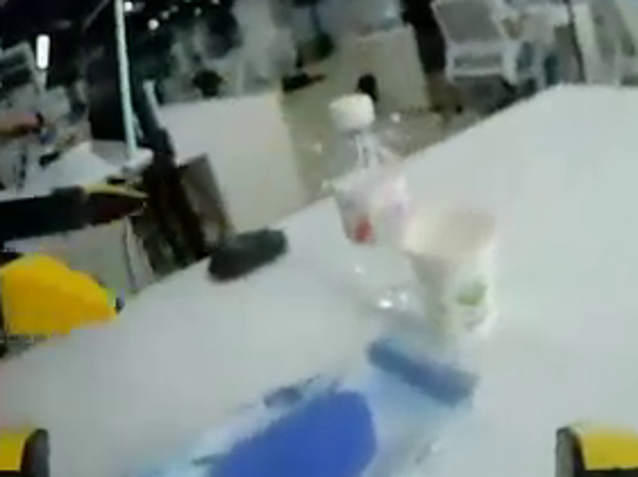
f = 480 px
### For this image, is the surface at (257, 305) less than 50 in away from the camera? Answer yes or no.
yes

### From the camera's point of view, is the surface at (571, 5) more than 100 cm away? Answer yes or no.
yes

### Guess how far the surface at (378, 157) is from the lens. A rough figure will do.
36 cm

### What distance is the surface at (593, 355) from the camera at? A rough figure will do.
28 cm

